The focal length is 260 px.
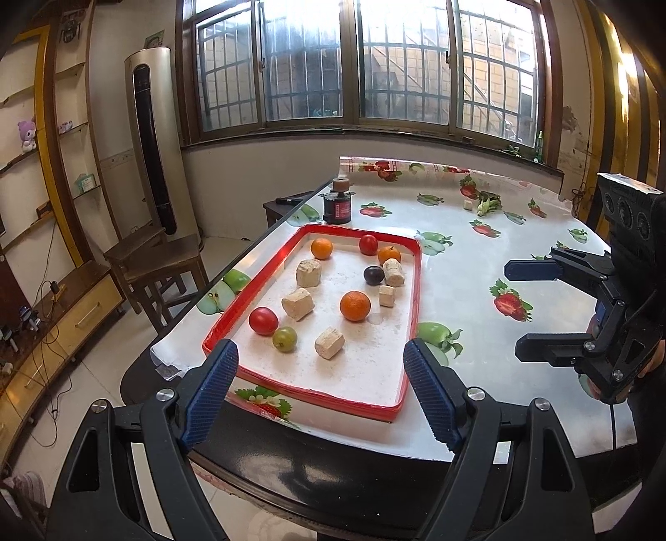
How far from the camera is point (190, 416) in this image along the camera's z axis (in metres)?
0.07

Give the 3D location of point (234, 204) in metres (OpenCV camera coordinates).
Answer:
(-0.686, -0.551, 1.932)

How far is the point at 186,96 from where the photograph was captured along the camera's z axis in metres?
1.48

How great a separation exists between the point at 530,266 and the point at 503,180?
0.68m

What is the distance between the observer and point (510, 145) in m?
1.09

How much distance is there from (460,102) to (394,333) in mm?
1565

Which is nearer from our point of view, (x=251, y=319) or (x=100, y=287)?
(x=251, y=319)

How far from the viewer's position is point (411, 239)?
40.3 centimetres

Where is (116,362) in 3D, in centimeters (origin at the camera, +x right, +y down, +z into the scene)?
(-115.1, 50.5, 104.7)

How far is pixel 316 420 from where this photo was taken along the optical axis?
0.649ft

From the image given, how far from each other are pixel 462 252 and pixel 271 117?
5.757ft

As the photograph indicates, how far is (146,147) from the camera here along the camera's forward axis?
1.34 metres

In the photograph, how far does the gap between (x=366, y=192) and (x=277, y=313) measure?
506 mm

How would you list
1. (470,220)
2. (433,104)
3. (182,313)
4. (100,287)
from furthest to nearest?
(433,104), (100,287), (470,220), (182,313)

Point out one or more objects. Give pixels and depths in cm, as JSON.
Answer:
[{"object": "green fruit", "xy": [284, 339], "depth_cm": 25.5}, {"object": "wooden stool", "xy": [158, 259], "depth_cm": 101.9}, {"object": "red-rimmed tray", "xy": [416, 291], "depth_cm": 31.2}, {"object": "small dark red-labelled bottle", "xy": [337, 205], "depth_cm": 50.3}, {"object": "dark plum", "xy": [373, 275], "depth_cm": 34.5}, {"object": "red tomato", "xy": [263, 320], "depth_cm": 27.5}]

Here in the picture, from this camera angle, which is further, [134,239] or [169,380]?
[134,239]

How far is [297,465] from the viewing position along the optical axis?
0.16m

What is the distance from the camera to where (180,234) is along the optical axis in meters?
1.82
